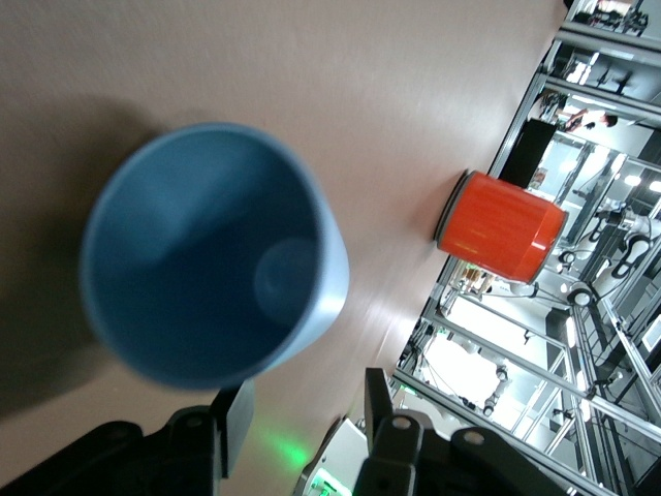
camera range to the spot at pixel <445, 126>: 492 mm.
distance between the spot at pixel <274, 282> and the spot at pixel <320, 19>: 125 mm.
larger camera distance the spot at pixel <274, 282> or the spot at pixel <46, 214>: The spot at pixel <274, 282>.
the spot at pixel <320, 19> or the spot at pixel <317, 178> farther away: The spot at pixel <317, 178>.
